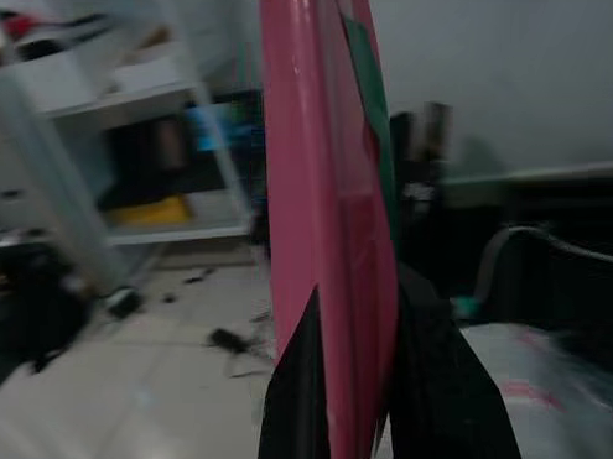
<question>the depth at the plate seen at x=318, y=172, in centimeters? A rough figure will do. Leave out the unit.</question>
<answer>6</answer>
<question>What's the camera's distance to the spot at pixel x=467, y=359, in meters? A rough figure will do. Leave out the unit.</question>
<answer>0.07</answer>
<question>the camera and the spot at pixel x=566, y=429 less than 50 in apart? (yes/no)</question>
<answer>yes</answer>
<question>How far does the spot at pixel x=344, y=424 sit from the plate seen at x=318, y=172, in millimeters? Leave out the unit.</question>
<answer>33</answer>
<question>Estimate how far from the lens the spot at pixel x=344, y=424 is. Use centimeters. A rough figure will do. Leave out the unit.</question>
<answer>7</answer>
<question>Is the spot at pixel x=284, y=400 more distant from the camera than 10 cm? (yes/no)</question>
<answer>no</answer>
